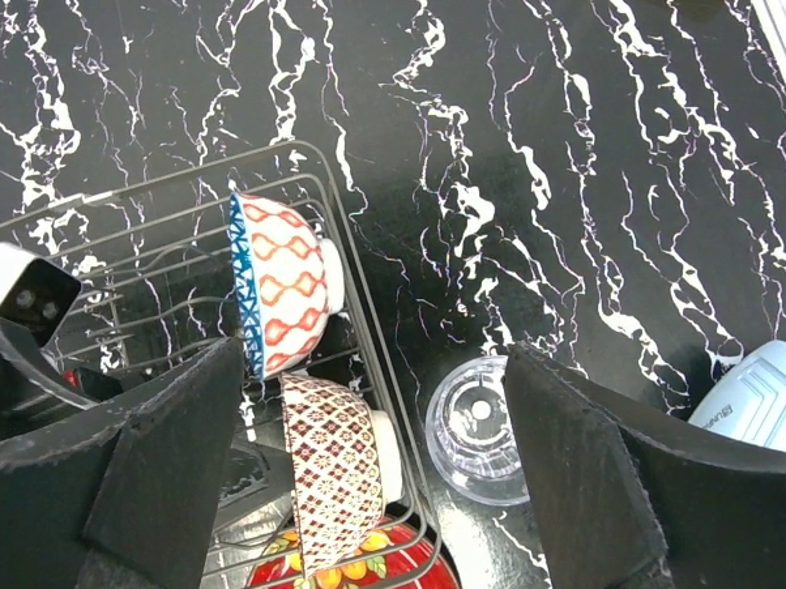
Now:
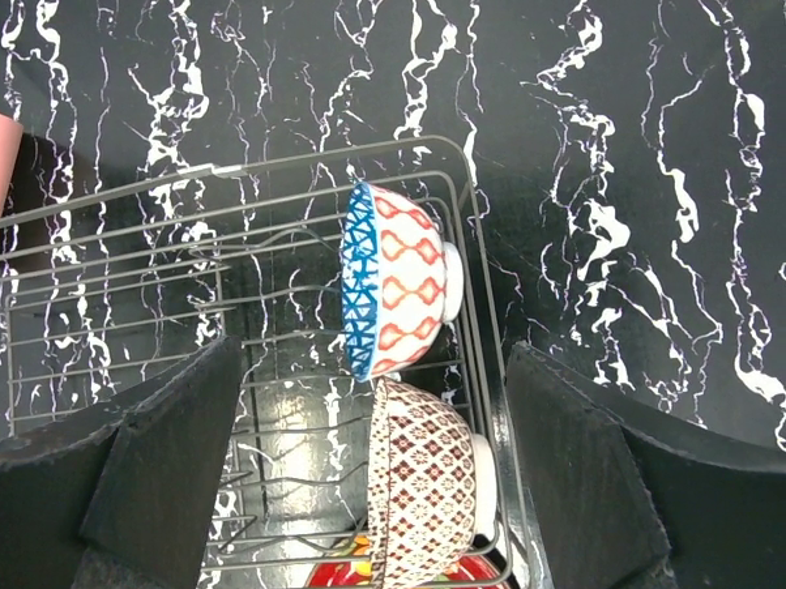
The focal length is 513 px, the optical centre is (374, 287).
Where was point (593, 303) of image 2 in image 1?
[472, 276]
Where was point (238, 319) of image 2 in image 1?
[141, 345]
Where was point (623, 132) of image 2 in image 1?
[475, 119]
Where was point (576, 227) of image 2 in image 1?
[447, 210]
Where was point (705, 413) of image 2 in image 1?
[581, 357]
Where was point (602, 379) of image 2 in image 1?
[490, 343]
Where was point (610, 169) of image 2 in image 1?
[469, 153]
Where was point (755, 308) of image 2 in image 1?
[607, 259]
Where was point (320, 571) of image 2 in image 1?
[259, 571]
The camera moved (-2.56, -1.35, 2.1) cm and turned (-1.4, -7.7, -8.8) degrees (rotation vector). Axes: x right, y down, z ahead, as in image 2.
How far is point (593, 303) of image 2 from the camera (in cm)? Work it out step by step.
Same point in image 1: (472, 276)
Lens distortion: small
Without the rotation = (472, 276) rotated by (1.4, 7.7, 8.8) degrees = (547, 284)
Parallax in x = 547 - 593 = -46 px
Pixels from centre = 547 - 374 = 173 px
Depth = (focal length * move right - pixels from centre * move ahead) / parallax = (513 * (-2.56) - 173 * 2.1) / (-46) = (-1313.28 - 363.3) / (-46) = -1676.58 / (-46) = 36.4 cm
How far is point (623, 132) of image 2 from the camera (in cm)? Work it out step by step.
Same point in image 1: (475, 119)
Lens distortion: small
Without the rotation = (475, 119) rotated by (1.4, 7.7, 8.8) degrees = (577, 122)
Parallax in x = 577 - 623 = -46 px
Pixels from centre = 577 - 374 = 203 px
Depth = (focal length * move right - pixels from centre * move ahead) / parallax = (513 * (-2.56) - 203 * 2.1) / (-46) = (-1313.28 - 426.3) / (-46) = -1739.58 / (-46) = 37.8 cm
